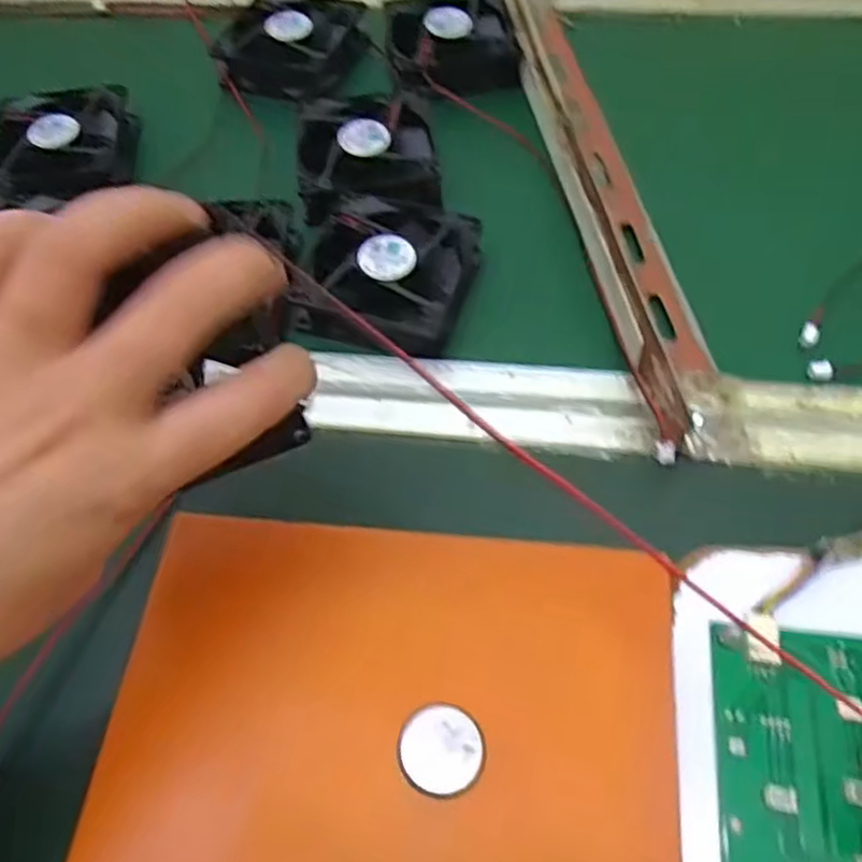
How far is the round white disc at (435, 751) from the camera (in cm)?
26.5
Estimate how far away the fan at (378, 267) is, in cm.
39.4
